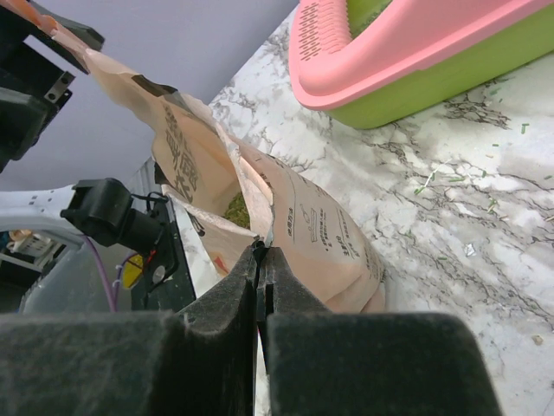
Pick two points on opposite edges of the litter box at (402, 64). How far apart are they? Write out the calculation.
Physical size ≈ 23.5 cm
Endpoints: (289, 64), (522, 64)
Apparent size = 522 - 289 = 233 px
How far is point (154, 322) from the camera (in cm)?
3.4
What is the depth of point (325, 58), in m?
0.348
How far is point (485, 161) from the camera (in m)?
0.292
